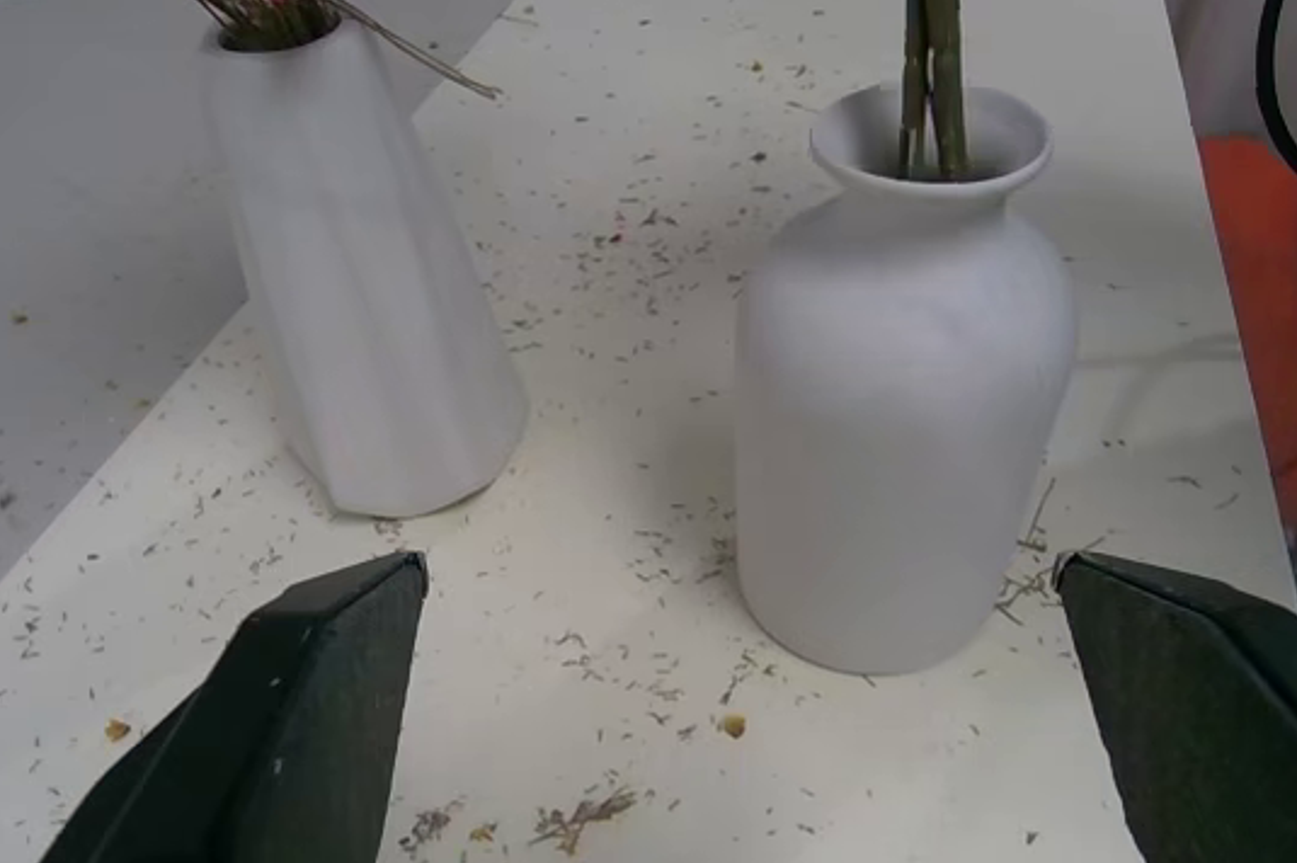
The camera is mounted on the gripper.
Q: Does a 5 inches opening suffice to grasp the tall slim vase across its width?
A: Yes
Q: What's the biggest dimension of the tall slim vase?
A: 4.9 inches
